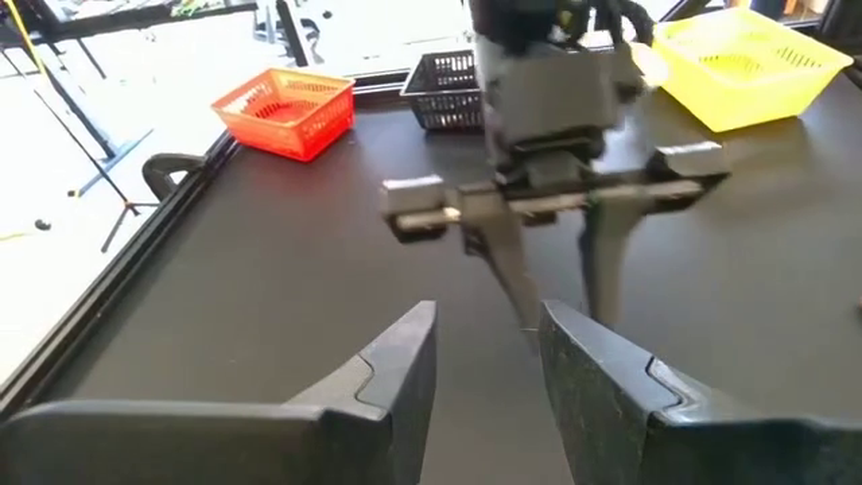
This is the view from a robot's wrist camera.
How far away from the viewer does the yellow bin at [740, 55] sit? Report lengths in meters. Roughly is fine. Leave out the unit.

0.49

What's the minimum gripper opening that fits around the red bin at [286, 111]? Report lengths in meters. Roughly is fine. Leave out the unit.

0.18

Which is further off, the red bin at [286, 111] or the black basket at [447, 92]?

red bin

